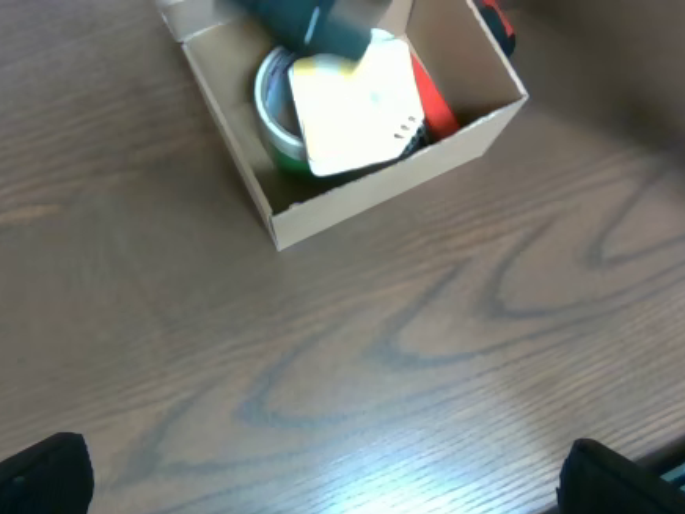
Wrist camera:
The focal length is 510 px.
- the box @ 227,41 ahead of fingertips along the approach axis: 32.3 centimetres
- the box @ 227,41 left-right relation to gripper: left
